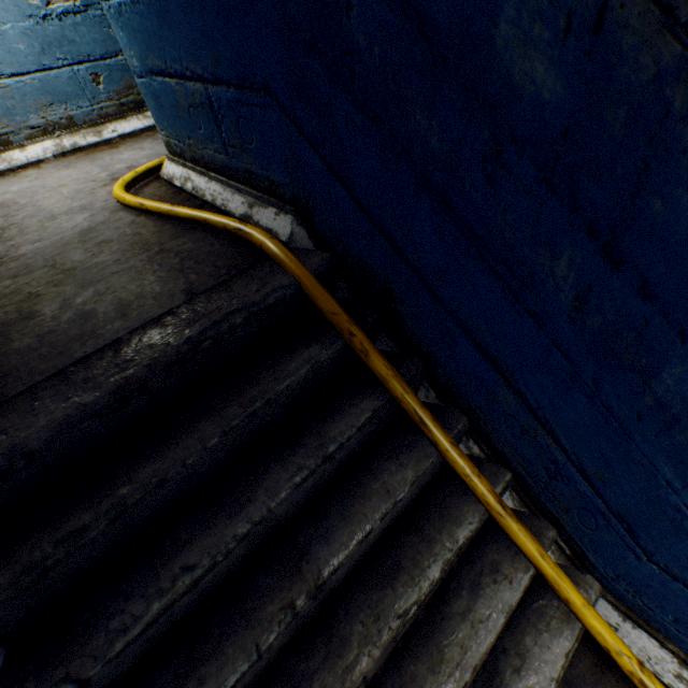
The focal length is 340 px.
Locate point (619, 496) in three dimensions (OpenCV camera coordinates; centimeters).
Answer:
(91, 50, 114)

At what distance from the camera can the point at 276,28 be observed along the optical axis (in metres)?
1.09

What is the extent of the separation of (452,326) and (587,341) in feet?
1.43

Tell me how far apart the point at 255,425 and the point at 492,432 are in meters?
0.98

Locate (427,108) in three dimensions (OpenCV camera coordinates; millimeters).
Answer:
(213, -603, 879)

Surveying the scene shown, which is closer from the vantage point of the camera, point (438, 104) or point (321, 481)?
point (438, 104)

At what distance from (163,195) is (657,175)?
2604 mm

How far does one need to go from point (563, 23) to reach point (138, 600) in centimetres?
173

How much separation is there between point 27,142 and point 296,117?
353cm

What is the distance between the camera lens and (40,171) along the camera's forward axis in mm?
3094

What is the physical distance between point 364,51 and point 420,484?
1.48 metres

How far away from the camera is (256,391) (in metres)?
1.30

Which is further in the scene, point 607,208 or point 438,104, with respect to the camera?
point 438,104

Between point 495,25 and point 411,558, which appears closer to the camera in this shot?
point 495,25

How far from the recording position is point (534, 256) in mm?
891

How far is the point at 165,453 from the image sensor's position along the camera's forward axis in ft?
3.81

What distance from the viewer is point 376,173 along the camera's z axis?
1.12 m

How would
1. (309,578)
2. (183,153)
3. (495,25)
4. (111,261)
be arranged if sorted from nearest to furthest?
(495,25), (309,578), (111,261), (183,153)

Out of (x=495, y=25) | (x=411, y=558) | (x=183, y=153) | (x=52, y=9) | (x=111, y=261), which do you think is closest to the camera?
(x=495, y=25)

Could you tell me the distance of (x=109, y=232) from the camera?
204 centimetres

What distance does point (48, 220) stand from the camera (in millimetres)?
2271

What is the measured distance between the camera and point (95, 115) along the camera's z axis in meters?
3.44

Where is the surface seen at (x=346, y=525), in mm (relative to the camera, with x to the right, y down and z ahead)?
(10, 671, 1273)
